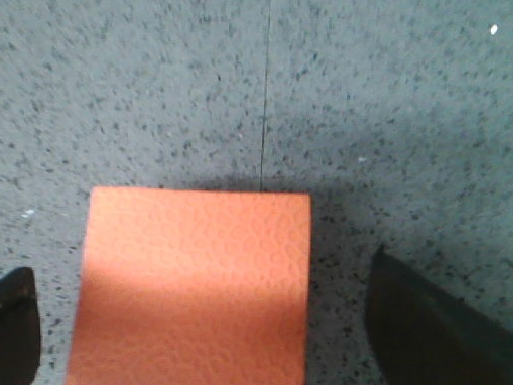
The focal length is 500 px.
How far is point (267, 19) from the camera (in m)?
0.221
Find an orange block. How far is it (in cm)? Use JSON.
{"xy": [190, 319], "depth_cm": 12.4}
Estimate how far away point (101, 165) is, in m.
0.209
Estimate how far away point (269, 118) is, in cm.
20.6
